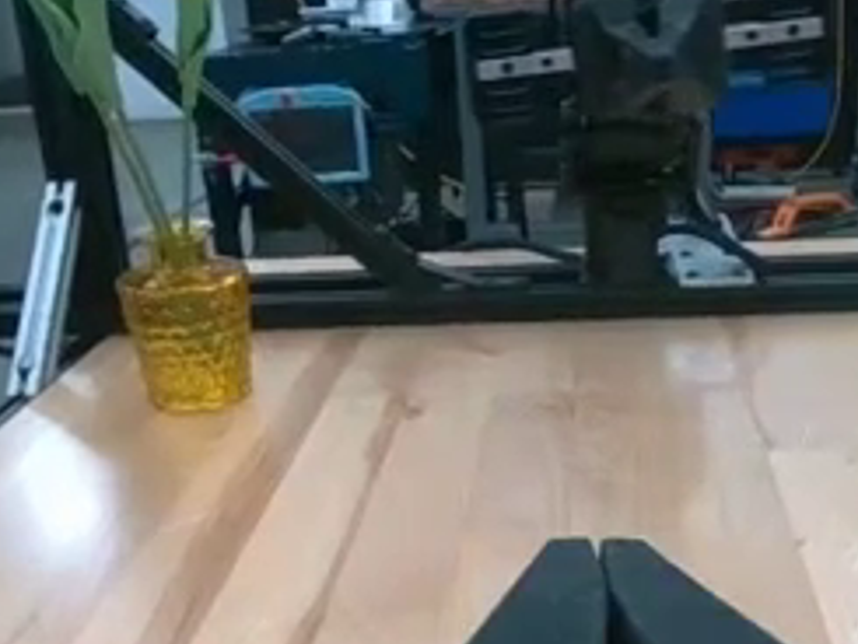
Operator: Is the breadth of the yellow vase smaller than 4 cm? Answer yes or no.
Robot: no
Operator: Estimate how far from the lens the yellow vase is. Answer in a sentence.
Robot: The yellow vase sits about 63.0 cm away.
